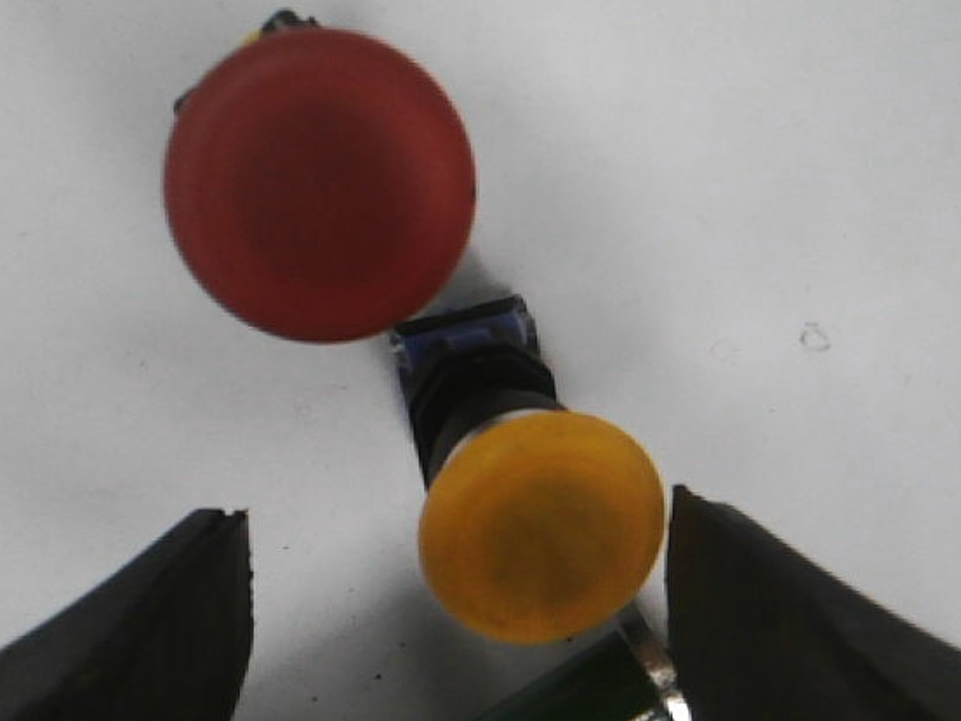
The physical width of the yellow button at <544, 516> comes out to 37 millimeters.
The red button at <320, 179> is roughly 37 millimeters across.
By my estimate, the yellow button at <544, 516> is 125 millimeters from the camera.
In this image, the depth of the red button at <320, 179> is roughly 103 millimeters.
